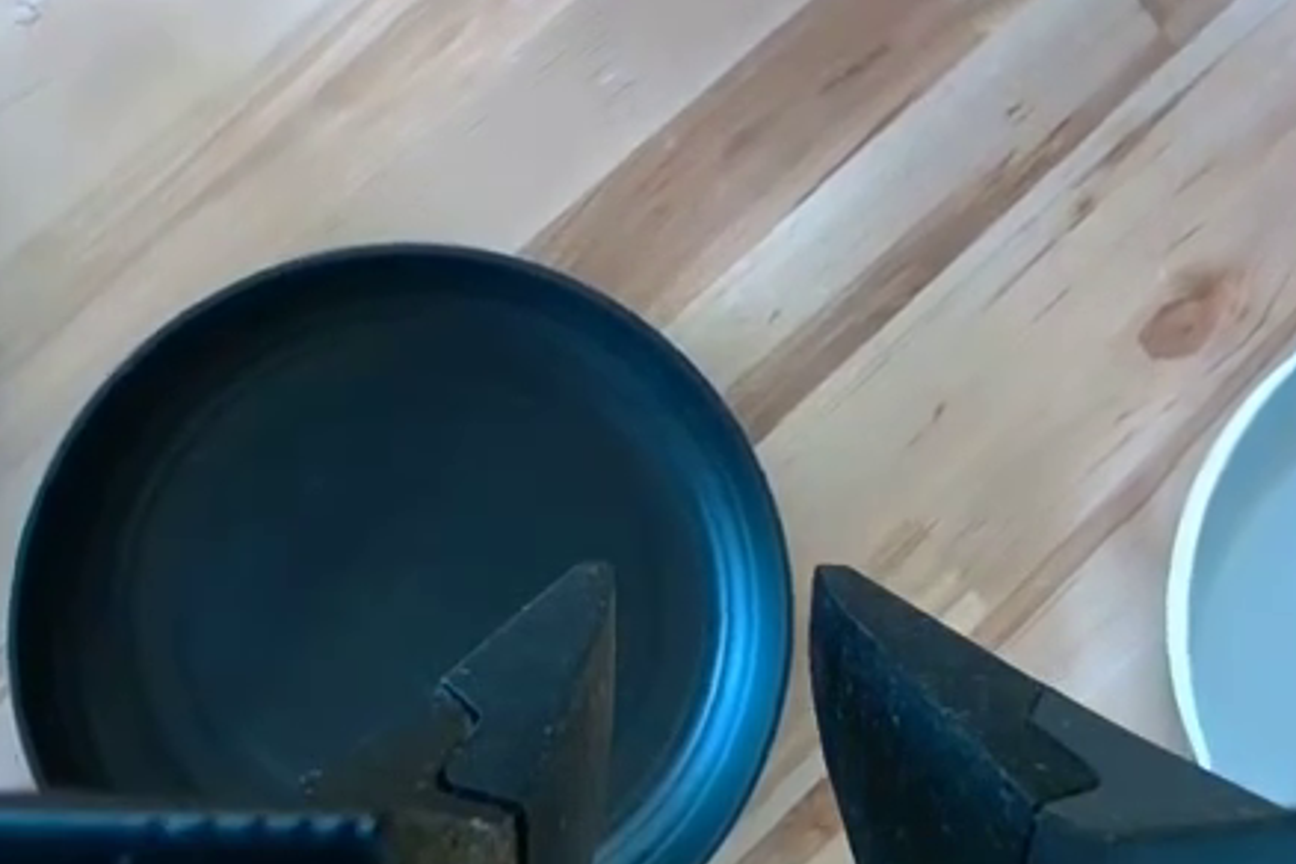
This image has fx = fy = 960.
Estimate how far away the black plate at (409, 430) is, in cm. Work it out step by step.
Real size ~ 19.4 cm
Opposite edges: (60, 456), (786, 673)
Size in the image = sqrt((786 - 60)**2 + (673 - 456)**2) = 758 px
Depth = focal length * real size / size in the image = 960 * 19.4 / 758 = 24.6 cm
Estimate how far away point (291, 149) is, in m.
0.268
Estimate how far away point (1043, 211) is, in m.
0.300
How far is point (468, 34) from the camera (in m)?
0.275
